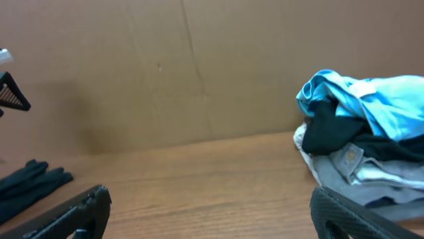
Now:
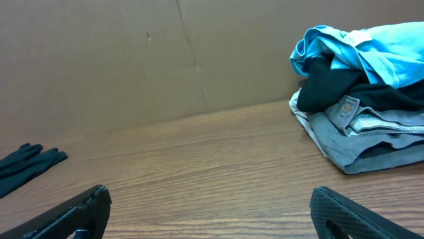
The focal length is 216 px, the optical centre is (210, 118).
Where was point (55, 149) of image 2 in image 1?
[61, 169]
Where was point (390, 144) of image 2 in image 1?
[392, 199]
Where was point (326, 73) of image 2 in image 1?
[332, 119]
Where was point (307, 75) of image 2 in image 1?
[312, 115]
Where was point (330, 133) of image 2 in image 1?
[334, 179]
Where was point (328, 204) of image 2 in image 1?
on the gripper
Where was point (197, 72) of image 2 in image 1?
[204, 101]
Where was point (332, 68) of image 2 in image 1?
[337, 114]
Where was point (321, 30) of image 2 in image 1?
[327, 76]
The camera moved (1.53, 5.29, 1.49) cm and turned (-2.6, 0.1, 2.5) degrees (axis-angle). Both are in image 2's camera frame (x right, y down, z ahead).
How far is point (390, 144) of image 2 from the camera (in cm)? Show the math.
In image 1: (392, 199)
Lens distortion: small
Corrected for the turn = (392, 199) rotated by (2.6, -0.1, -2.5) degrees = (392, 180)
Shift in y = 180 - 144 = 36 px
Pixels from centre = 180 - 118 = 62 px
Depth = (focal length * move down - pixels from centre * move ahead) / shift = (216 * 5.29 - 62 * 1.49) / 36 = (1142.64 - 92.38) / 36 = 1050.26 / 36 = 29.2 cm
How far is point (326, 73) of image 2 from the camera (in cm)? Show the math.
In image 1: (332, 119)
Lens distortion: small
Corrected for the turn = (332, 119) rotated by (2.6, -0.1, -2.5) degrees = (331, 104)
Shift in y = 104 - 73 = 31 px
Pixels from centre = 104 - 118 = -14 px
Depth = (focal length * move down - pixels from centre * move ahead) / shift = (216 * 5.29 - (-14) * 1.49) / 31 = (1142.64 - (-20.86)) / 31 = 1163.5 / 31 = 37.5 cm
